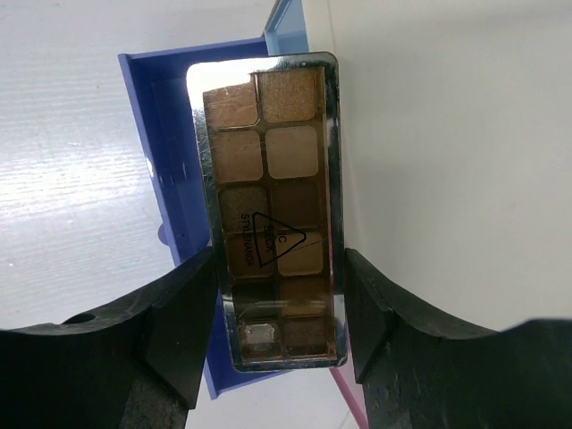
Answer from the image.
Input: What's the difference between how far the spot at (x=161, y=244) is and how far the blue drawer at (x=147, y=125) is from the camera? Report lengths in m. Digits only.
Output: 0.076
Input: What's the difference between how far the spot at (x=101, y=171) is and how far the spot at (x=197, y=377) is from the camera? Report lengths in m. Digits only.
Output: 0.153
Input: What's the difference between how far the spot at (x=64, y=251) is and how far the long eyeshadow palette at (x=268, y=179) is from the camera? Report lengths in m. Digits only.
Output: 0.150
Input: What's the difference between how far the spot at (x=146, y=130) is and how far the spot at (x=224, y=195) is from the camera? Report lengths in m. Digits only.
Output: 0.079
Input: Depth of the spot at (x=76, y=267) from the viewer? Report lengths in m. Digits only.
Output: 0.273
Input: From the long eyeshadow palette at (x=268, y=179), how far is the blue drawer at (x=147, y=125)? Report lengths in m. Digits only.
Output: 0.127
